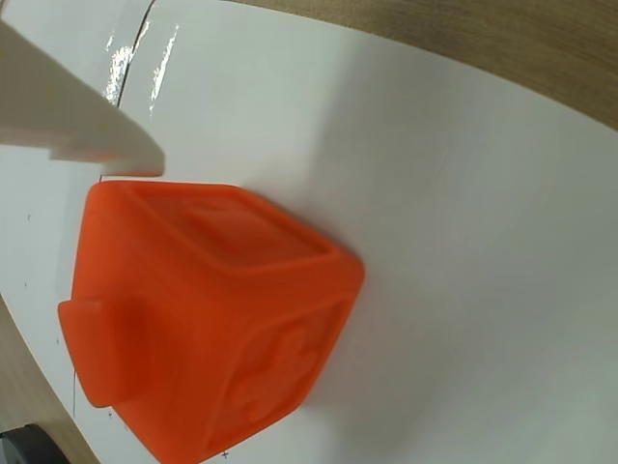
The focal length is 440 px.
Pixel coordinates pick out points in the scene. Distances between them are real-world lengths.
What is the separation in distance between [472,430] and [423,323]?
0.046 meters

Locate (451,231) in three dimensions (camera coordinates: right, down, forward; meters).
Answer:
(0.047, 0.004, 0.132)

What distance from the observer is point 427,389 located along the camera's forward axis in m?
0.141

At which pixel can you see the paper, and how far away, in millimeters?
[453, 223], 131 millimeters

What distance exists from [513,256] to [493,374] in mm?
40

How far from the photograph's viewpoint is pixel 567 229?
110 millimetres

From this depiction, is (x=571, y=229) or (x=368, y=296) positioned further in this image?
(x=368, y=296)

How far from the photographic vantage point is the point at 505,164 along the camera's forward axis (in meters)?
0.120

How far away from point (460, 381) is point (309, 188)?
87 millimetres

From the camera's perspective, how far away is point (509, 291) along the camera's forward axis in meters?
0.122

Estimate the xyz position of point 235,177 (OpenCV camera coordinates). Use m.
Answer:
(-0.026, -0.017, 0.178)

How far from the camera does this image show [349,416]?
160 millimetres

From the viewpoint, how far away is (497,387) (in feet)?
0.414

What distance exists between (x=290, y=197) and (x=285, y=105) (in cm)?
3.5

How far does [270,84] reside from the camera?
0.165m

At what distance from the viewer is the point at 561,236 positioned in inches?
4.39

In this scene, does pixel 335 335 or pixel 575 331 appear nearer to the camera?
pixel 575 331
